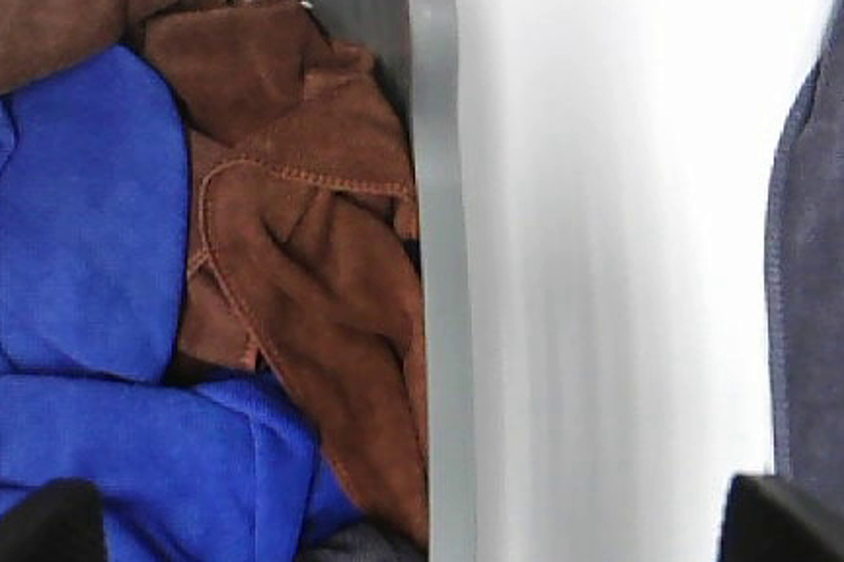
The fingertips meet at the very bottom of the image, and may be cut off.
Is the brown cloth near column 299, row 200 located at the right of the gripper, in this picture?
Options: Yes | No
Answer: No
The blue cloth near column 26, row 297 - right of the hand or not?
Options: Yes | No
Answer: No
How far ahead of the fingertips is the blue cloth near column 26, row 297, measured along the gripper's pointing direction?
Options: 7 in | 15 in
Answer: 7 in
